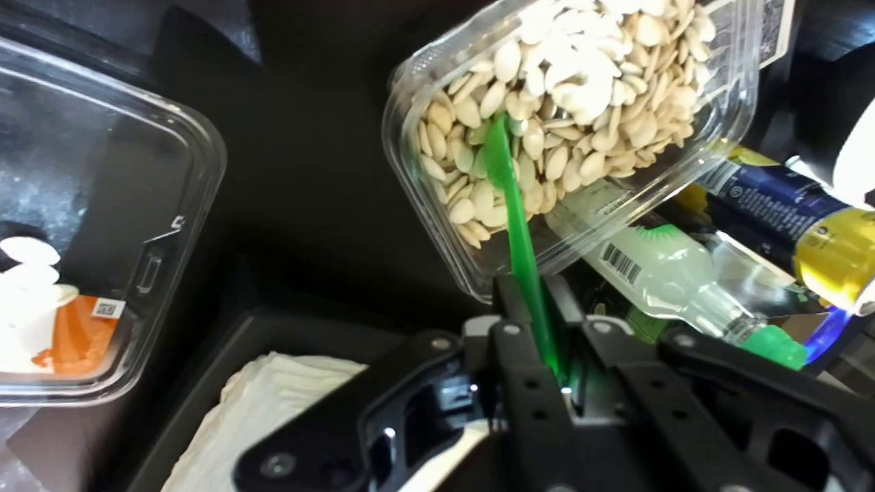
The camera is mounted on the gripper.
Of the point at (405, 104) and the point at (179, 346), the point at (179, 346) is lower.
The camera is 23.4 cm above the work surface.
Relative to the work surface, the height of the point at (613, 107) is 5.0 cm.
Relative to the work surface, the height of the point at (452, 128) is 3.9 cm.
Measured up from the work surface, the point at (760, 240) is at 8.2 cm.
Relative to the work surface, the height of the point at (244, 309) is 3.5 cm.
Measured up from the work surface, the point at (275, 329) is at 3.9 cm.
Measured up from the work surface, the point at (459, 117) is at 4.0 cm.
